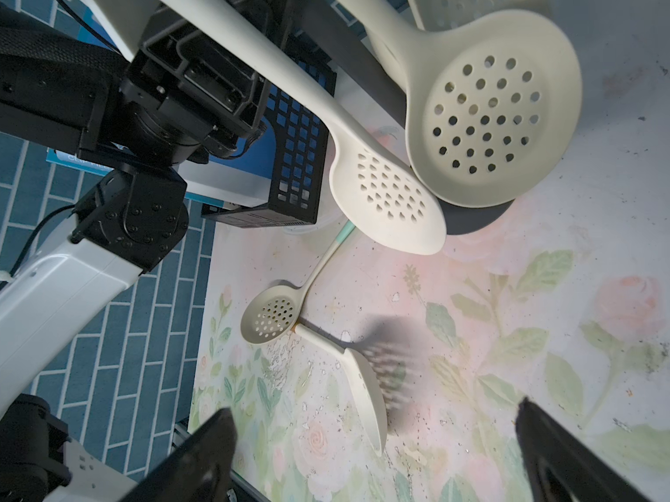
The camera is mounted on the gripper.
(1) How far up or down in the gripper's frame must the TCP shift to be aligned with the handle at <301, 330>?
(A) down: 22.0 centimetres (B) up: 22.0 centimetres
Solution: A
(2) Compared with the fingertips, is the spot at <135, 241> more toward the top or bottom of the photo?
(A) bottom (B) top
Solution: B
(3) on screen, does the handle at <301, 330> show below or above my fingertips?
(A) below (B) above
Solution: B
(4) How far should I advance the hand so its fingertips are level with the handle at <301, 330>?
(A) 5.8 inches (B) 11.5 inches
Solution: B
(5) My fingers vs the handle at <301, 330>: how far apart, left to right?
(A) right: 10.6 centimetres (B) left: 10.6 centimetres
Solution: B
